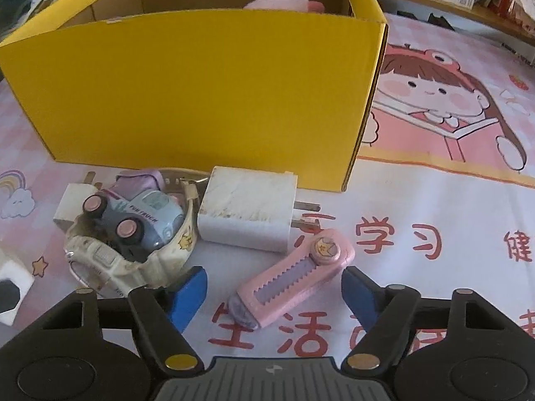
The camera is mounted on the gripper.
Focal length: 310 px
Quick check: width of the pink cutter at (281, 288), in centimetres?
2.4 centimetres, roughly.
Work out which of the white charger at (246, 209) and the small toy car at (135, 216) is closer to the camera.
The small toy car is in front.
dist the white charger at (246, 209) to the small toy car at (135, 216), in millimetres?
Close to 58 millimetres.
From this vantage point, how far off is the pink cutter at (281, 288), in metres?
About 0.153 metres from the camera.
